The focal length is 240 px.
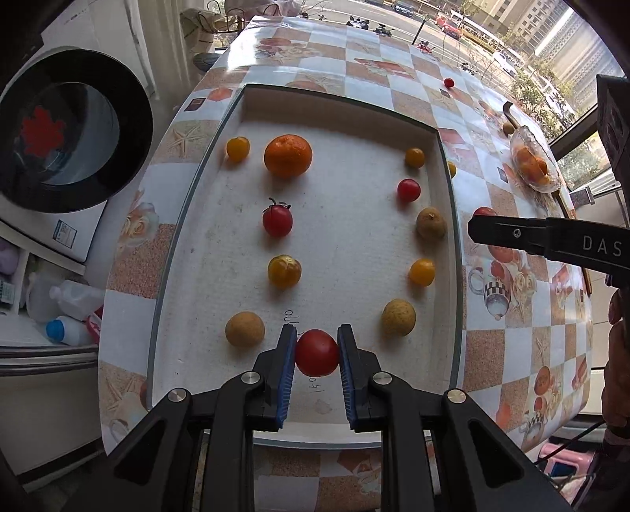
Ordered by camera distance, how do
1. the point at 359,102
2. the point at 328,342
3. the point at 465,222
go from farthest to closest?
the point at 465,222
the point at 359,102
the point at 328,342

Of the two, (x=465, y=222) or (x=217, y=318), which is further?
(x=465, y=222)

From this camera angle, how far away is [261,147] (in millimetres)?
201

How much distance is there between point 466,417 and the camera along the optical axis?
52mm

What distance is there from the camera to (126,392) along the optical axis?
0.131 meters

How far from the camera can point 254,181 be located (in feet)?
0.624

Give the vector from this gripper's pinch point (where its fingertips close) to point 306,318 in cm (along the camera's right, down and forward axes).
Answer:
(-0.8, 0.0, 3.8)

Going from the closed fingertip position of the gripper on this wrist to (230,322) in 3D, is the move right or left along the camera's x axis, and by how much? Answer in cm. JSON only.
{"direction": "left", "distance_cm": 5.4}

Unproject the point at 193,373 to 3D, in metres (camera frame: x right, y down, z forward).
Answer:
(-0.089, 0.075, 0.147)

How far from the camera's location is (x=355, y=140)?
22.0 centimetres

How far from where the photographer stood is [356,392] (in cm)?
7.2

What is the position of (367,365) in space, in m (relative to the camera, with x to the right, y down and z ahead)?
(0.019, 0.037, 0.087)

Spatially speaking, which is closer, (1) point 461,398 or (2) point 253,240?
(1) point 461,398

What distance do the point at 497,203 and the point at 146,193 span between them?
397 millimetres

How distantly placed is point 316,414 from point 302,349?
0.079 m

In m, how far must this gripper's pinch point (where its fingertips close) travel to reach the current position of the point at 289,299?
0.046

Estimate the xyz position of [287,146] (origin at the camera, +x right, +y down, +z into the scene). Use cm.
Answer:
(-2.3, -9.4, 16.7)

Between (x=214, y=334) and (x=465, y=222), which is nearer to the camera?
(x=214, y=334)

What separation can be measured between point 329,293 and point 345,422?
0.100 meters

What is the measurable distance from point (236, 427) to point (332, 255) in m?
0.145

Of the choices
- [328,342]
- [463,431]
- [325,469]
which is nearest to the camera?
[463,431]

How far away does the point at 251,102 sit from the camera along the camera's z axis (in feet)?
0.661

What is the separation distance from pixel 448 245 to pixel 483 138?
0.263m

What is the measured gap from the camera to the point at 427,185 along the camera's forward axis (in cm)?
22.2

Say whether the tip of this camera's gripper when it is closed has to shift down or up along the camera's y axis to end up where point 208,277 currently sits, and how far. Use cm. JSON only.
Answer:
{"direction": "up", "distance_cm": 2.9}

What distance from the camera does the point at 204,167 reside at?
15.8 cm

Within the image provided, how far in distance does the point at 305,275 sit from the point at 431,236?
0.360 ft
